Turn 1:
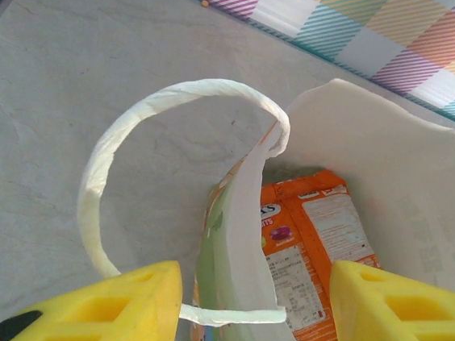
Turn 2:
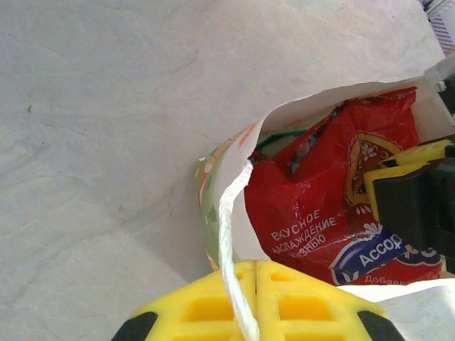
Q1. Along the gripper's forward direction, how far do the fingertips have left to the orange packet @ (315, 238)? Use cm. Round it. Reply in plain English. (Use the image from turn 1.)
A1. About 14 centimetres, forward only.

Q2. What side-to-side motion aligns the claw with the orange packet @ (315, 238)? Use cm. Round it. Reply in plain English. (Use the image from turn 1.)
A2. Probably 5 centimetres to the right.

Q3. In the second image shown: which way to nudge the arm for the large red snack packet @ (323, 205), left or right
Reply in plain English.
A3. The large red snack packet @ (323, 205)? right.

